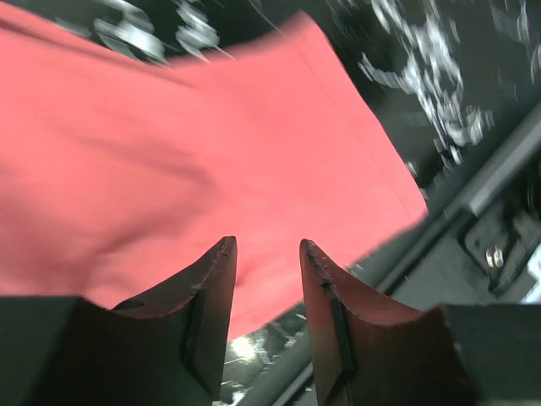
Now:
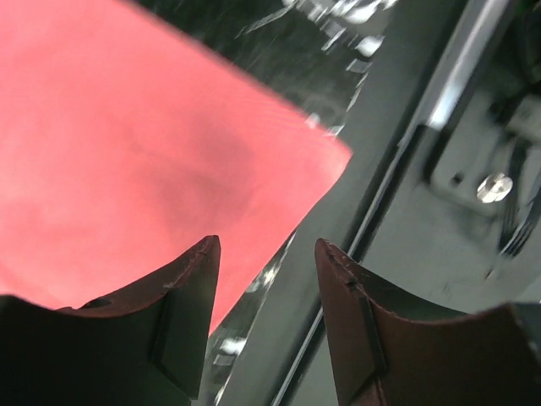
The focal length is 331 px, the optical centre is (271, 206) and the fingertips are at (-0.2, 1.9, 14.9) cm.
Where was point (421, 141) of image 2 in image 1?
[460, 217]
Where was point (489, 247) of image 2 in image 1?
[480, 289]
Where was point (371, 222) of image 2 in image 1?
[419, 256]
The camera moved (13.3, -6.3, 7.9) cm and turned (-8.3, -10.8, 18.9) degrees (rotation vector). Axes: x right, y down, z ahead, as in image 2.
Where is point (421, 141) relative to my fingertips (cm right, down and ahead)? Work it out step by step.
Match in image 1: (460, 217)
Lens distortion: small
Without the rotation = (460, 217) rotated by (8.3, 10.8, -18.9) degrees = (542, 84)
Shift in x = 542 - 421 = 121 px
Pixels from centre = 542 - 271 = 271 px
Depth = (focal length * move right - pixels from centre * move ahead) / shift = (331 * 13.3 - 271 * 7.9) / 121 = (4402.3 - 2140.9) / 121 = 2261.4 / 121 = 18.7 cm
Right of the camera = (x - centre x) * depth / focal length = (421 - 271) * 18.7 / 331 = 8.5 cm
Down from the camera = (y - centre y) * depth / focal length = (141 - 206) * 18.7 / 331 = -3.7 cm
Offset = (right, down, depth) - fingertips = (8.5, -3.7, 18.7) - (-0.2, 1.9, 14.9) = (8.7, -5.6, 3.8) cm
Would the fingertips close on that exact spot? no
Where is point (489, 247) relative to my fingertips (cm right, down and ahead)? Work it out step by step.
Match in image 1: (480, 289)
Lens distortion: small
Without the rotation = (480, 289) rotated by (8.3, 10.8, -18.9) degrees = (587, 156)
Shift in x = 587 - 489 = 98 px
Pixels from centre = 587 - 271 = 316 px
Depth = (focal length * move right - pixels from centre * move ahead) / shift = (331 * 13.3 - 316 * 7.9) / 98 = (4402.3 - 2496.4) / 98 = 1905.9 / 98 = 19.4 cm
Right of the camera ~ 12.9 cm
Down from the camera ~ 2.5 cm
Offset = (right, down, depth) - fingertips = (12.9, 2.5, 19.4) - (-0.2, 1.9, 14.9) = (13.1, 0.6, 4.5) cm
Would the fingertips close on that exact spot? no
